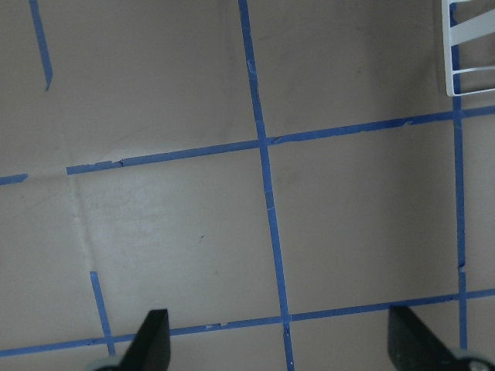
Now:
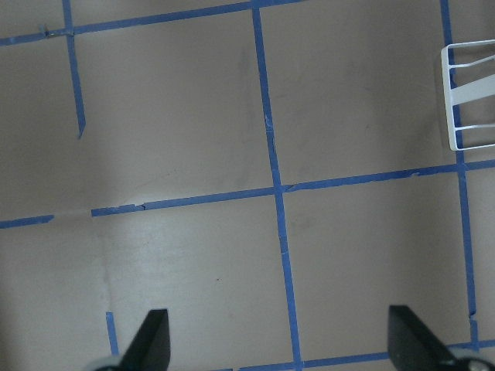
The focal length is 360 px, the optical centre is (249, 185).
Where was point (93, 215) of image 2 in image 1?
[68, 173]
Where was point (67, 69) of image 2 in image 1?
[27, 12]
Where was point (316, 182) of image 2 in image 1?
[303, 134]
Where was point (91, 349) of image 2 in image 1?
[78, 308]
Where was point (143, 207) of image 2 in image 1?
[121, 164]
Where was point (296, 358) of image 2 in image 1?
[283, 312]
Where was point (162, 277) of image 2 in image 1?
[144, 235]
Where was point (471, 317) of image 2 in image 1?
[460, 269]
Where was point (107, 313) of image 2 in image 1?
[91, 272]
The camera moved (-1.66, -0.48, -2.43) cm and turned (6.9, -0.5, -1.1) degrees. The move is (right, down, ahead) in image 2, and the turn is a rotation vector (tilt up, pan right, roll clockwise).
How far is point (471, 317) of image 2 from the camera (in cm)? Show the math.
In image 1: (460, 269)
Lens distortion: small
With the camera's turn undone = (460, 269) rotated by (-6.9, 0.5, 1.1) degrees = (470, 321)
Parallax in y = 321 - 317 = 4 px, too small to triangulate
Depth by eye ≈ 47.7 cm
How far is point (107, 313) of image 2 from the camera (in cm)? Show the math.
In image 1: (91, 272)
Lens distortion: small
With the camera's turn undone = (91, 272) rotated by (-6.9, 0.5, 1.1) degrees = (87, 316)
Parallax in x = 87 - 107 = -20 px
Pixels from centre = 87 - 249 = -162 px
Depth = (focal length × move right - pixels from centre × move ahead) / parallax = (360 × (-1.66) - (-162) × (-2.43)) / (-20) = (-597.6 - 393.66) / (-20) = -991.26 / (-20) = 49.6 cm
